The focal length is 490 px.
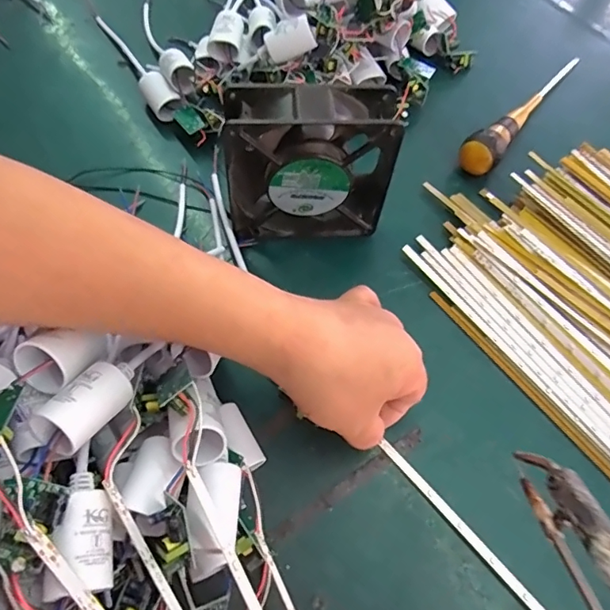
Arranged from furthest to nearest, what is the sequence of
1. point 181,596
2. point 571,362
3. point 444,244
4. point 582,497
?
point 444,244
point 571,362
point 181,596
point 582,497

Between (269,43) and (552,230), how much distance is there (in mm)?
296

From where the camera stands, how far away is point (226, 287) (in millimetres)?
235

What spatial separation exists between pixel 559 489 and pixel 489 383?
158mm

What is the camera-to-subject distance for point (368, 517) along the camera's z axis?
1.013 ft

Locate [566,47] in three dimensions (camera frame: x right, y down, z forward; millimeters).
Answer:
(307, -303, 578)

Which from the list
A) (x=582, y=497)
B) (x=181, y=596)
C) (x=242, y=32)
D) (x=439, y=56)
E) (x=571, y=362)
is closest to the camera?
(x=582, y=497)

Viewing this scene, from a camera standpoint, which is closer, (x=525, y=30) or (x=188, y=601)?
(x=188, y=601)

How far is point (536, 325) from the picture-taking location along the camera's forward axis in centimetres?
37.0

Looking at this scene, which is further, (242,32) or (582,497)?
(242,32)

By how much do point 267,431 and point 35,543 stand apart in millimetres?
157

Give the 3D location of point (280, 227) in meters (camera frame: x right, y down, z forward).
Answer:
(-0.020, -0.064, 0.405)

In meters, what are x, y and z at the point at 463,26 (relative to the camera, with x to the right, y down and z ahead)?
(0.185, -0.325, 0.573)

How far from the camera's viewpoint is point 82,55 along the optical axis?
51.1 centimetres

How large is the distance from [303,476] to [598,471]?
0.196 meters

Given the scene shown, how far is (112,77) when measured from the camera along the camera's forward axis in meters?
0.498

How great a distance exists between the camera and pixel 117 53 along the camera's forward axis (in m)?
0.520

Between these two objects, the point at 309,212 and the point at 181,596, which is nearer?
the point at 181,596

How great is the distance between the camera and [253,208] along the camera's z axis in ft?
1.285

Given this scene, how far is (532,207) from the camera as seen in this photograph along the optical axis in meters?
0.413

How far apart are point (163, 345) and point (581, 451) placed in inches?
11.15

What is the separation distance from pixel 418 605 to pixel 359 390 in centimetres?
14.0

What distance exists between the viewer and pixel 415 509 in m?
0.313
